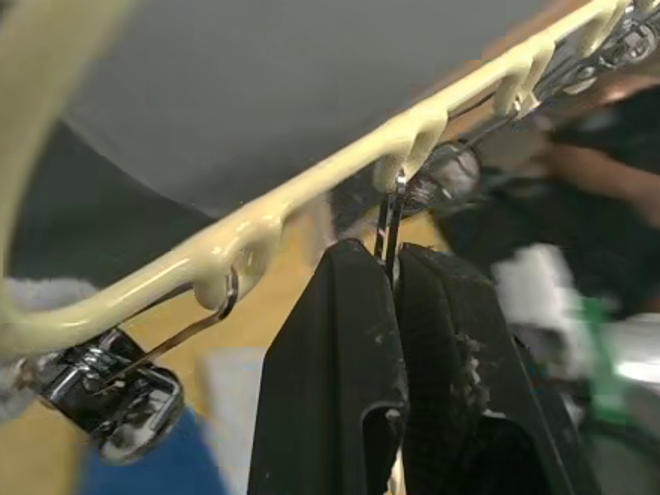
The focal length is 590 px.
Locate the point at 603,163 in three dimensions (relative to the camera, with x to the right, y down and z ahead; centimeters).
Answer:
(45.2, -13.9, 96.2)

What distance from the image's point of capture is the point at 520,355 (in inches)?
2.79

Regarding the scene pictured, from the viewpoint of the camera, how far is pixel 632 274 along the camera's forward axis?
955mm

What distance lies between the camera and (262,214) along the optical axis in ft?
0.306

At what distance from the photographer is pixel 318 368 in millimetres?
68

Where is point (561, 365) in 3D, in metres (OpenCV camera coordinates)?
(0.121, 0.062, 0.309)

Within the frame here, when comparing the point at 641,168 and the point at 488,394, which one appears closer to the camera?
the point at 488,394

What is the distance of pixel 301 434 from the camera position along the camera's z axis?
0.062 m

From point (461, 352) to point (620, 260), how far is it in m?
1.000

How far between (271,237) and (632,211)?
1.000 m

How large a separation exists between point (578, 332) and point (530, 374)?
0.267 metres

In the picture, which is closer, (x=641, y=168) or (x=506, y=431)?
(x=506, y=431)

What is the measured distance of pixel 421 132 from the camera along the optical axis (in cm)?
10.5

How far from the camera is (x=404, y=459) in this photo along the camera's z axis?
7.4 centimetres

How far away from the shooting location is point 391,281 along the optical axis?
0.288 feet

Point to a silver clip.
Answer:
[388, 220]

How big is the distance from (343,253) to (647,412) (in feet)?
1.039

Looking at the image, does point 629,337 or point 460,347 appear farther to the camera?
point 629,337
